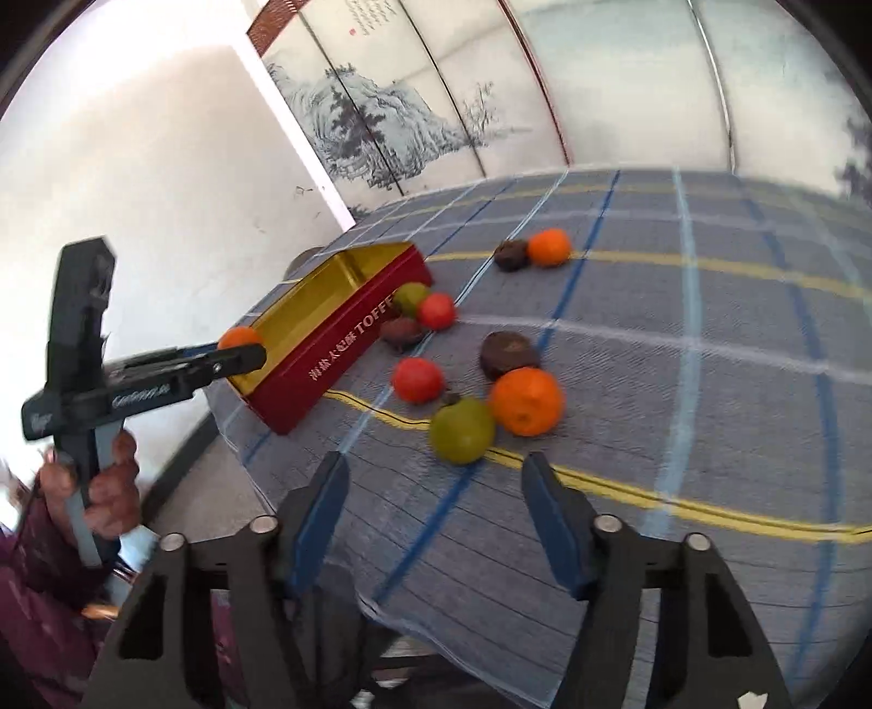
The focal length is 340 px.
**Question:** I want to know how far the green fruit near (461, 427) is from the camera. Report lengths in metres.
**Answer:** 0.168

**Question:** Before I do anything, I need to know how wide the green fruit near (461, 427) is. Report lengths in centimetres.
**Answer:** 3.4

